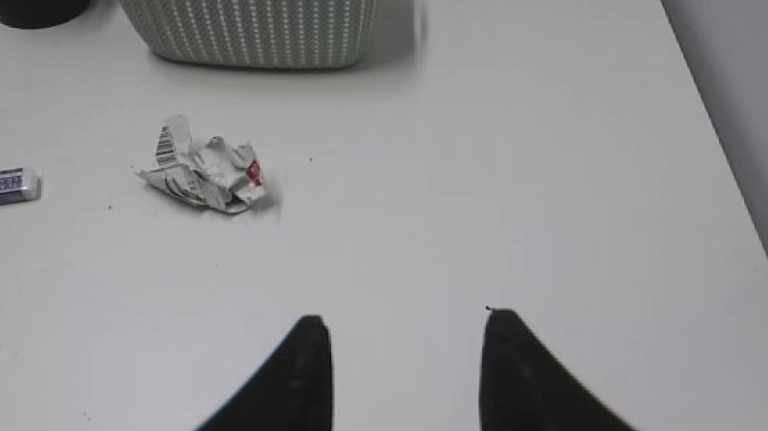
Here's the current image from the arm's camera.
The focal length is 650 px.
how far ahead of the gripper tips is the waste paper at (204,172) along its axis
About 29.2 cm
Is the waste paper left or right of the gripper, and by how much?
12.5 cm left
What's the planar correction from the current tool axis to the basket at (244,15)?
10.9 cm left, 2.0 cm up
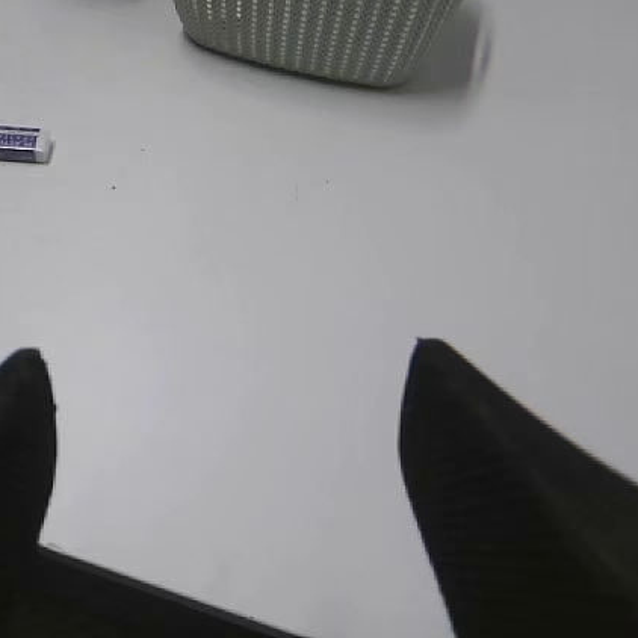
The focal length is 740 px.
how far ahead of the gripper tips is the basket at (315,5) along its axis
About 38.1 cm
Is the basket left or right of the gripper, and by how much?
5.8 cm right
